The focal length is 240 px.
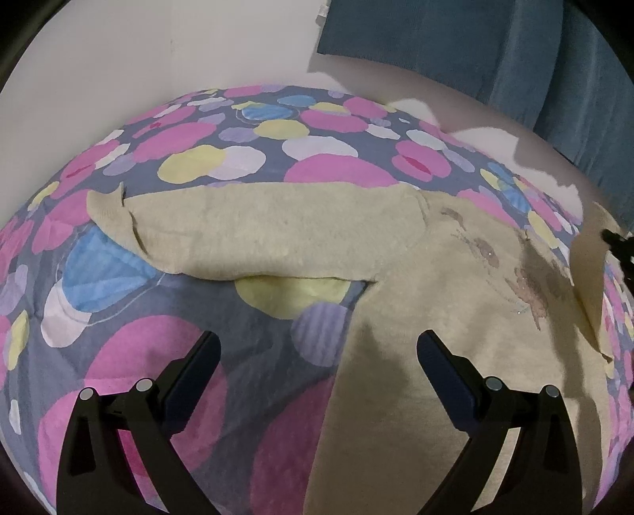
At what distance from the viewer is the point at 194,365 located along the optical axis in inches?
3.07

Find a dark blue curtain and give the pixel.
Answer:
(455, 35)

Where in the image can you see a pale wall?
(158,59)

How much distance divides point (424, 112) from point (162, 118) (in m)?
0.735

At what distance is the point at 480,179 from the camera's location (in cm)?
41.2

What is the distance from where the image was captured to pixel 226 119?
40.7 cm

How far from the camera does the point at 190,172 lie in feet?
0.907

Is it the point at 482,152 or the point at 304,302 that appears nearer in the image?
the point at 304,302

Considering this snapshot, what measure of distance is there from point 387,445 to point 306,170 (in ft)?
1.006

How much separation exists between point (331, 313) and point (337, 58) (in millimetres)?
721

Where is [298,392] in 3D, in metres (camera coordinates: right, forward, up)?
(-0.012, 0.132, -0.078)

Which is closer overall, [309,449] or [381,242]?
[309,449]

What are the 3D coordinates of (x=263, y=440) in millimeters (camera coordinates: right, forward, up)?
(-31, 109, -100)

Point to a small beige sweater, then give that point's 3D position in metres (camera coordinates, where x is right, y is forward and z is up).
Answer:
(436,300), at (0.103, 0.193, -0.032)

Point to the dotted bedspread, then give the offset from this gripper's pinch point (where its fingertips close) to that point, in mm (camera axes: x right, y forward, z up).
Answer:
(146, 350), offset (-122, 2, -27)

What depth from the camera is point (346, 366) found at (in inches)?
5.57

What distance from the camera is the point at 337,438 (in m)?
0.110

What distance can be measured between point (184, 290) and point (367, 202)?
215 millimetres

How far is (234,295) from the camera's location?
0.571 ft

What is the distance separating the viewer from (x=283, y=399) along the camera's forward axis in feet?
0.420

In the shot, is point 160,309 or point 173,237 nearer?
point 160,309
